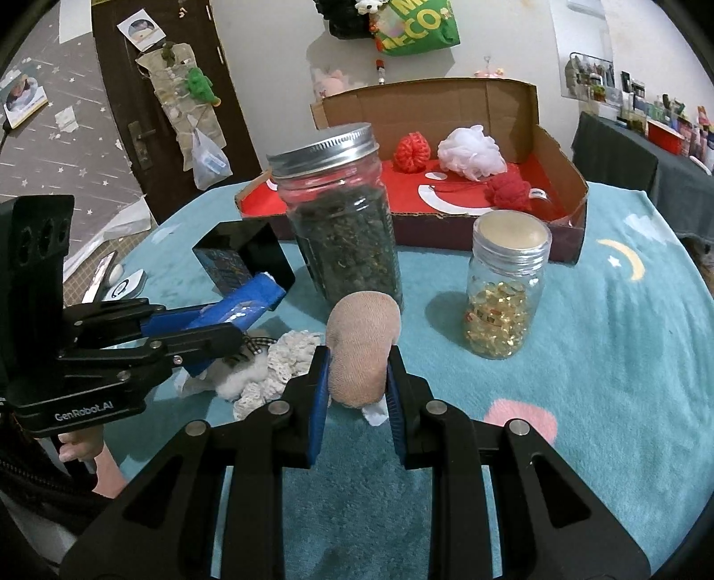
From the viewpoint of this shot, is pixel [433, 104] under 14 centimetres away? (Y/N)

N

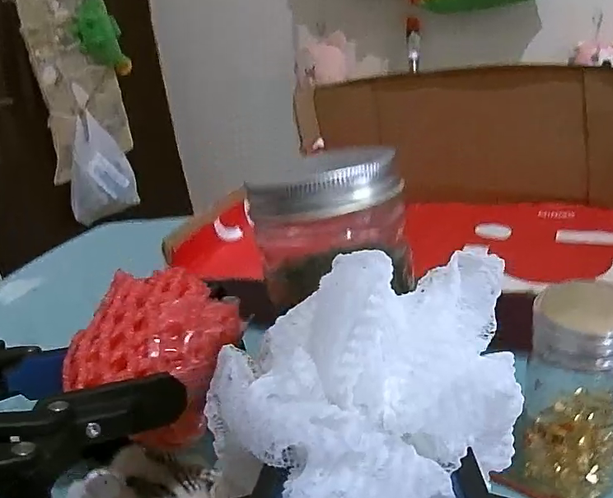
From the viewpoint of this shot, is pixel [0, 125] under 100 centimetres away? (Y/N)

N

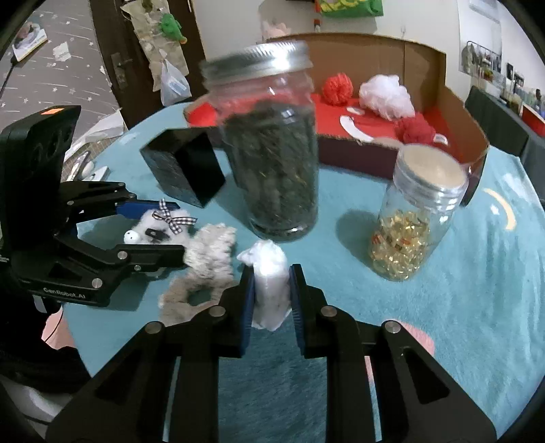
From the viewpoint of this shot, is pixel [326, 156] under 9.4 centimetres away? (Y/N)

N

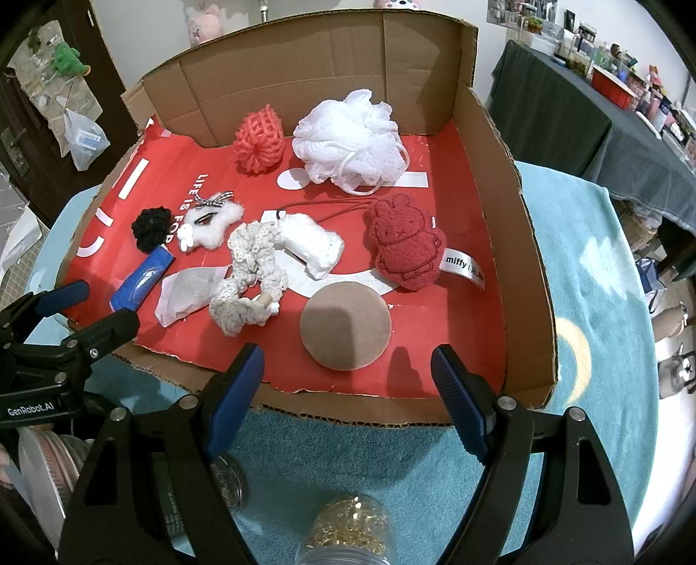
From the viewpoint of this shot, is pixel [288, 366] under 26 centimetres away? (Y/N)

Y

